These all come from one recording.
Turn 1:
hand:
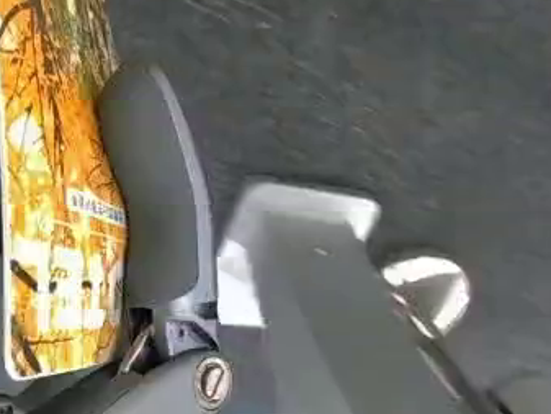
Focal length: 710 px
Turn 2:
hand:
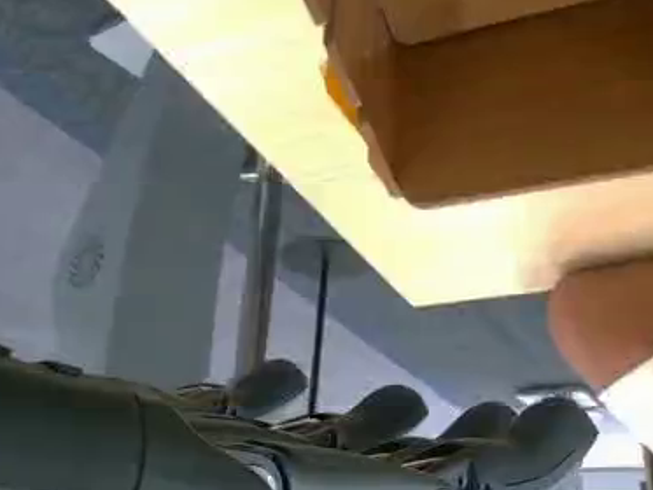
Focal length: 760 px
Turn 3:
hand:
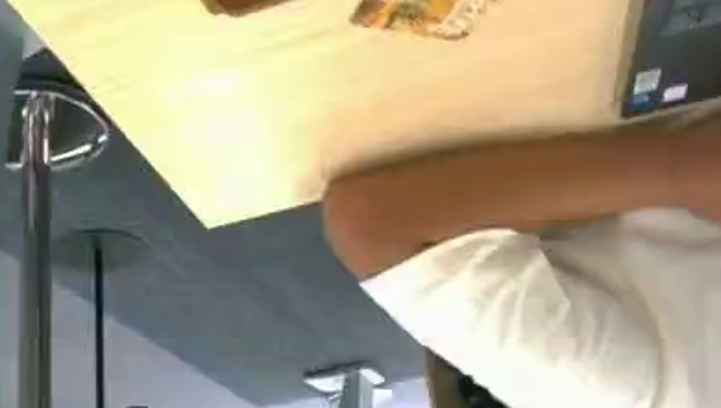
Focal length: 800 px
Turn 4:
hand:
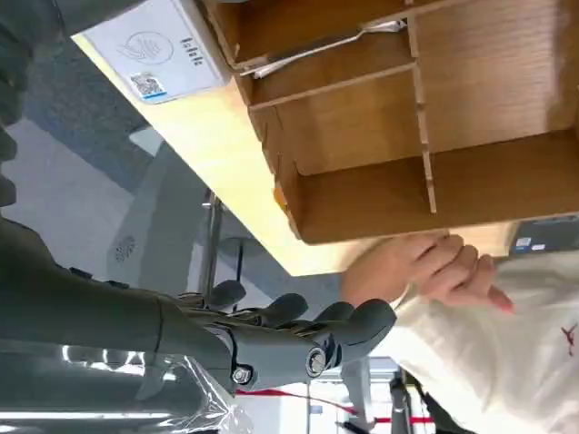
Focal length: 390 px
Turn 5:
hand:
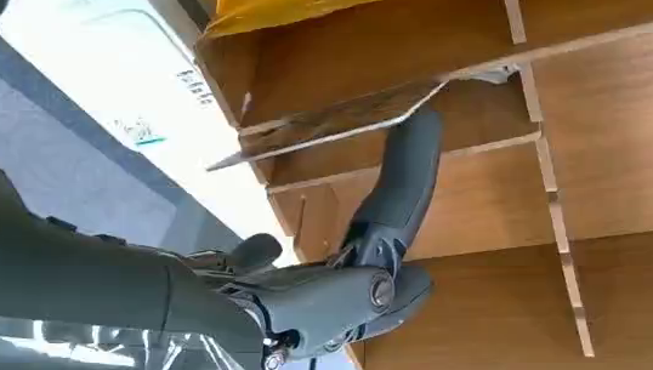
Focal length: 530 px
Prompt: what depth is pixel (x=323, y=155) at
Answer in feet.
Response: 0.6 ft

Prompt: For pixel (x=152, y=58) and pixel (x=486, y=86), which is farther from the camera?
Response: Pixel (x=152, y=58)

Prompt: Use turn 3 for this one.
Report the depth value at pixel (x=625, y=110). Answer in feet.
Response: 2.2 ft

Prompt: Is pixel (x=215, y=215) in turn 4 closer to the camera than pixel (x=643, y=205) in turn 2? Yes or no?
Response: No

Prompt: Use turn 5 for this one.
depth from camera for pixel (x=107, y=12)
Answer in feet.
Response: 0.7 ft

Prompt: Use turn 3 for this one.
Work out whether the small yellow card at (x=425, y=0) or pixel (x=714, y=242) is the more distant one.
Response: Pixel (x=714, y=242)

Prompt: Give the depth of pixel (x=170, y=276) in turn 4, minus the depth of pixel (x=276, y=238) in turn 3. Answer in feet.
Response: -3.7 ft

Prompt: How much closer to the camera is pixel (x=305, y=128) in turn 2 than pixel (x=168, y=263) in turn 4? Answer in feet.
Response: 2.6 ft

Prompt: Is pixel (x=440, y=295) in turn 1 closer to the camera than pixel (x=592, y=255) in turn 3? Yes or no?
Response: No

